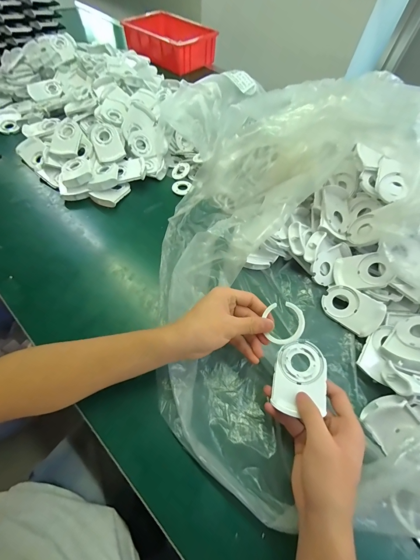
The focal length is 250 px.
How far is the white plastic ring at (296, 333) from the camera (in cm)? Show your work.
Endpoints: (286, 301), (286, 344)
Actual size: about 5.1 cm
Size in pixels = 344 - 301 = 43 px
Distance = focal length * actual size / size in pixels = 250 * 5.1 / 43 = 29.7 cm
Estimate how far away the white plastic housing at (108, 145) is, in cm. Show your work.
Endpoints: (99, 122), (114, 162)
Actual size: about 9.0 cm
Size in pixels = sqrt((114 - 99)^2 + (162 - 122)^2) = 43 px
Distance = focal length * actual size / size in pixels = 250 * 9.0 / 43 = 52.3 cm
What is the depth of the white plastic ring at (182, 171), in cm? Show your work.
Endpoints: (171, 171), (189, 171)
Actual size: about 4.0 cm
Size in pixels = 189 - 171 = 18 px
Distance = focal length * actual size / size in pixels = 250 * 4.0 / 18 = 55.6 cm
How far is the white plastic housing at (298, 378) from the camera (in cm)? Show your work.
Endpoints: (298, 340), (298, 418)
Actual size: about 9.2 cm
Size in pixels = 418 - 340 = 78 px
Distance = focal length * actual size / size in pixels = 250 * 9.2 / 78 = 29.5 cm
